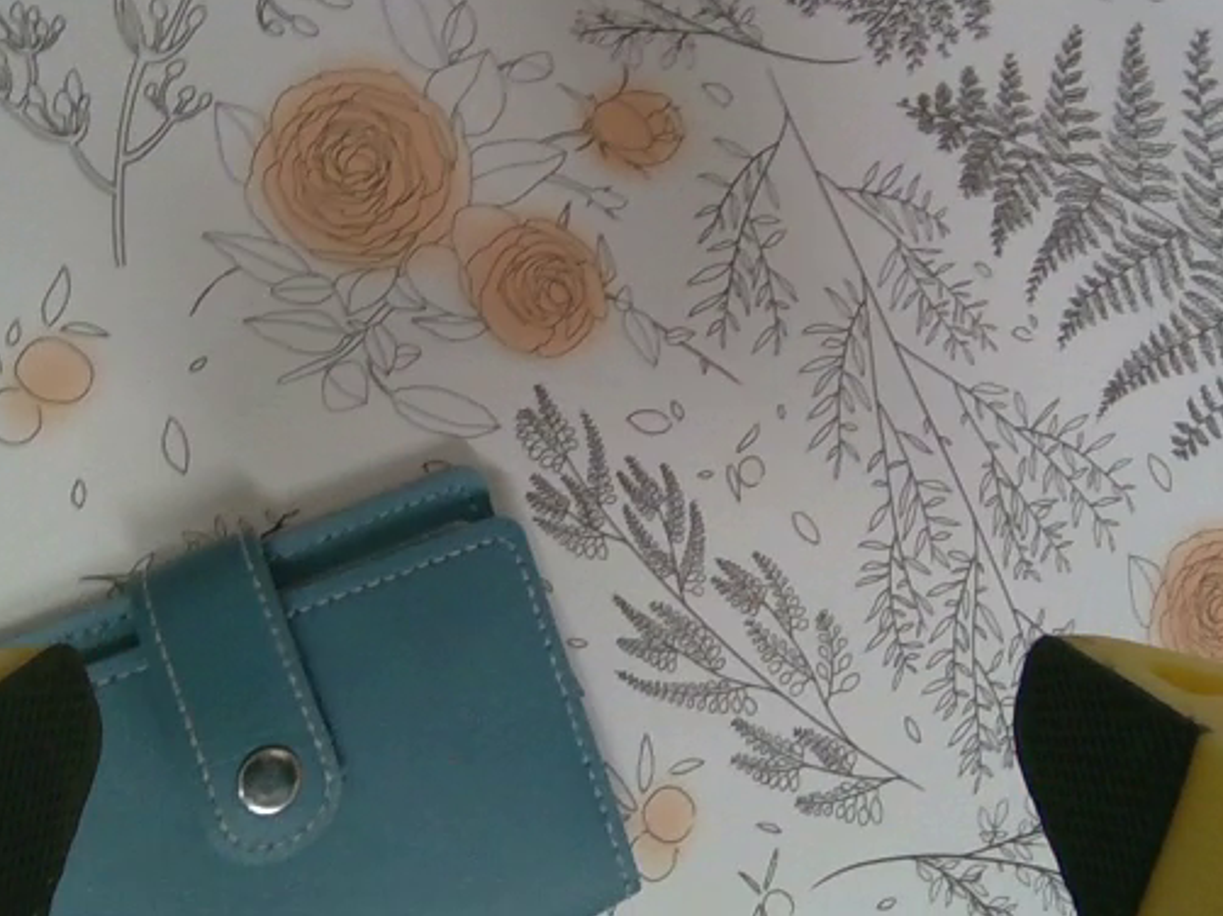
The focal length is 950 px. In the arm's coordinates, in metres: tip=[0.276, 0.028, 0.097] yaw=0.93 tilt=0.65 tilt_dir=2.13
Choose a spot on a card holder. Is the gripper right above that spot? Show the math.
Card holder: at (386, 732)
Spot straight below the gripper: (439, 597)
Offset right in the image ≈ -0.010 m
Offset up in the image ≈ -0.022 m
Image right, in the arm's axes = (cos(yaw), sin(yaw)) = (cos(0.93), sin(0.93)) = (0.598, 0.802)
Image up, in the arm's axes = (-sin(yaw), cos(yaw)) = (-0.802, 0.598)
Move = offset right * image right + offset up * image up = -0.010 * (0.598, 0.802) + (-0.022) * (-0.802, 0.598) = (0.012, -0.021) m
New position = tip + move = (0.276, 0.028) + (0.012, -0.021) = (0.288, 0.007) m
Distance to move = sqrt(0.012^2 + (-0.021)^2) = 0.024 m
Lined up (within 0.02 m)? 0.024 >= 0.02, so no
